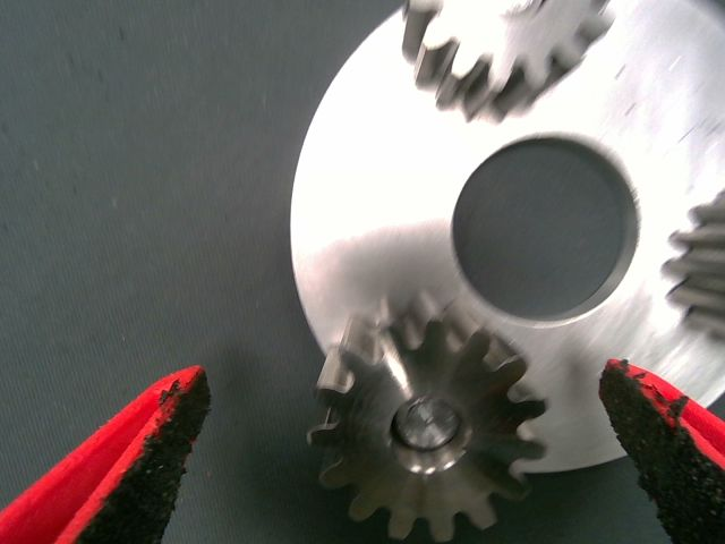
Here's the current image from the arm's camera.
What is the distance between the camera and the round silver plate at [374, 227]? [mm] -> 118
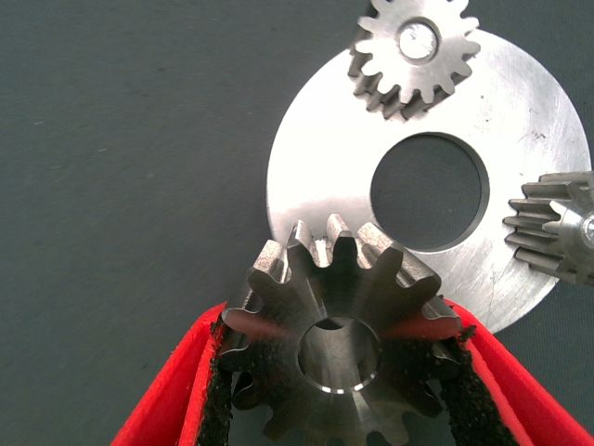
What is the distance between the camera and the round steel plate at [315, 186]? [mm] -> 152
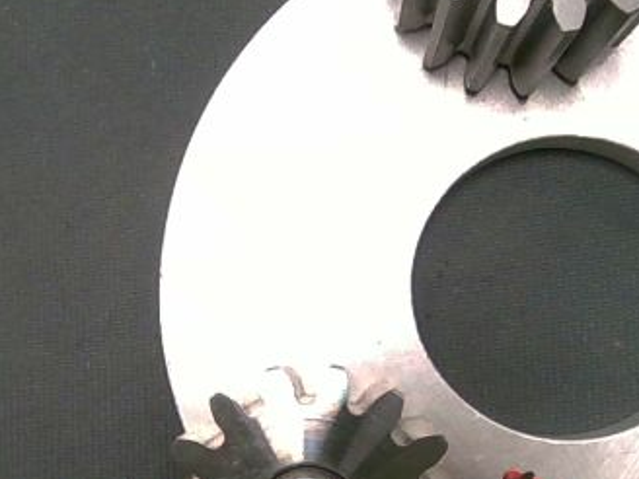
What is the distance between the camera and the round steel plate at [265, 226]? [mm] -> 132
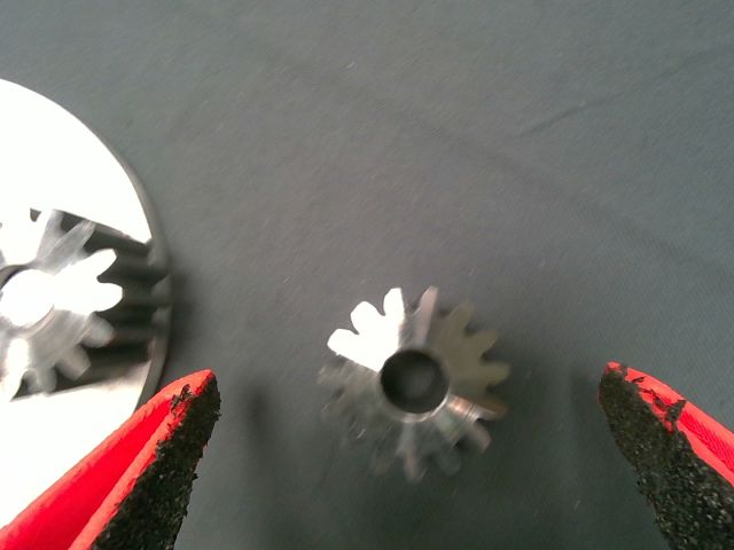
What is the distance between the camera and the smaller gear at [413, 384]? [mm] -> 114
